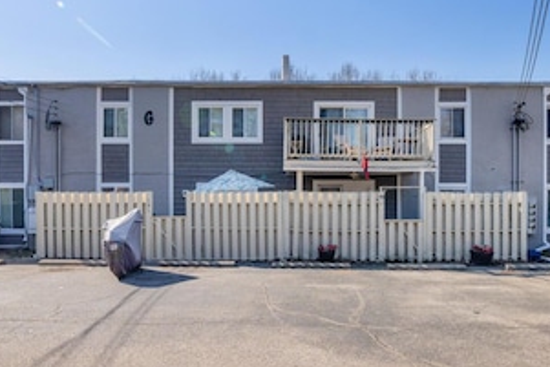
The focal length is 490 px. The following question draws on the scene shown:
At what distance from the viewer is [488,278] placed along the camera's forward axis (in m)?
9.44

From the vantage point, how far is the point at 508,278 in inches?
373

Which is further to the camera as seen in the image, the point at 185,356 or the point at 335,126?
the point at 335,126

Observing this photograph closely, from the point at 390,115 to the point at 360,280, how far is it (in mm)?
8593

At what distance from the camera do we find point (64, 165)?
1687cm

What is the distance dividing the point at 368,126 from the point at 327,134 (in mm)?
1251

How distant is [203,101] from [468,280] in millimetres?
10732

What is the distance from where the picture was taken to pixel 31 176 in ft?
55.3

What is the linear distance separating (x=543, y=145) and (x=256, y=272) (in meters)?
11.6

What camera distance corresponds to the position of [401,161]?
14458 mm

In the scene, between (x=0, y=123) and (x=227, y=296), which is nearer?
(x=227, y=296)

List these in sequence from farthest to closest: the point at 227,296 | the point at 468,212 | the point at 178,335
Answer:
the point at 468,212 → the point at 227,296 → the point at 178,335

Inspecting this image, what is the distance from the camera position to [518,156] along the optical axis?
16003 millimetres

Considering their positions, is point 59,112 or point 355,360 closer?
point 355,360

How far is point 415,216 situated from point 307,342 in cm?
1155

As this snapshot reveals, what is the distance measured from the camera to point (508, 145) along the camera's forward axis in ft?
52.6

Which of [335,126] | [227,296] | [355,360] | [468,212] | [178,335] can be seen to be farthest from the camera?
[335,126]

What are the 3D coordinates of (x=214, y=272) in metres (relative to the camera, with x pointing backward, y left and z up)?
(-10.08, 1.21, -1.83)

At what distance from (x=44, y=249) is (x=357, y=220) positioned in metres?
7.63

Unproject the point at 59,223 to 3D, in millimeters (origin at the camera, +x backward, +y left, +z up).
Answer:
(-12135, 5211, -975)

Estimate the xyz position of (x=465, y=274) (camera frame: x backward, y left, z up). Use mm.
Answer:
(-9948, -3951, -1889)

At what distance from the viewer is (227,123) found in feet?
54.7

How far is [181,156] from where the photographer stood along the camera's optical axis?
16.6 m
